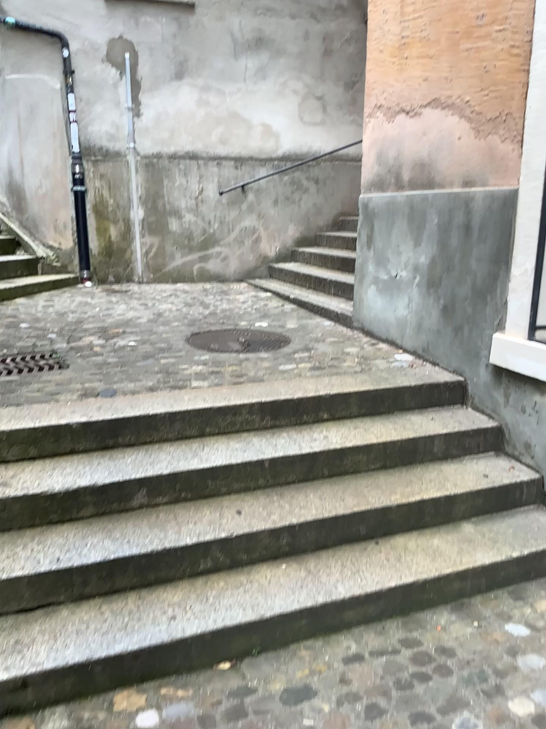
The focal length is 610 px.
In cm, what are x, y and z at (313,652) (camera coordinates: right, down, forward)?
(14, 103, 218)

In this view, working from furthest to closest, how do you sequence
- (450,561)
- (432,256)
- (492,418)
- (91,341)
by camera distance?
(91,341)
(432,256)
(492,418)
(450,561)

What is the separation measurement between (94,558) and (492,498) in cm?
181

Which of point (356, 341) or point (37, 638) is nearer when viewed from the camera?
point (37, 638)

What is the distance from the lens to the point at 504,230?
2.94m

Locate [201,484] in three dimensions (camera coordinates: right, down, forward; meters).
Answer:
(-0.31, 0.52, 2.64)

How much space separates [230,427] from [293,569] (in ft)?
2.51

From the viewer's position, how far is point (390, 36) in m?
3.71

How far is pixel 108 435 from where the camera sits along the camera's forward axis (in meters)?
2.76

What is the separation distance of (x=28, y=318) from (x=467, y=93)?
3.66 m

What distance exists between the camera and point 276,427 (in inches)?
117

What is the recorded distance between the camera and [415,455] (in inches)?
118

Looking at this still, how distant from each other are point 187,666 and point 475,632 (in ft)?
3.55

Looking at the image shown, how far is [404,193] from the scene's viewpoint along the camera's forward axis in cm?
374

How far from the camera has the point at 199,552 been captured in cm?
233

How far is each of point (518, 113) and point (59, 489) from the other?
2.61 meters

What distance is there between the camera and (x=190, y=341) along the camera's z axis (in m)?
4.19

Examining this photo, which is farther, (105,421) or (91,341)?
(91,341)

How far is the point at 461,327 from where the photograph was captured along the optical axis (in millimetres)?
3351

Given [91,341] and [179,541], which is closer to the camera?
[179,541]

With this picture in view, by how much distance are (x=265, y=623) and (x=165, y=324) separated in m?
2.96

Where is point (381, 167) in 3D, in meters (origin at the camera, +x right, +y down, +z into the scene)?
(0.71, -1.29, 3.97)

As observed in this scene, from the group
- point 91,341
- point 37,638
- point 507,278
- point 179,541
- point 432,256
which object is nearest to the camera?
point 37,638
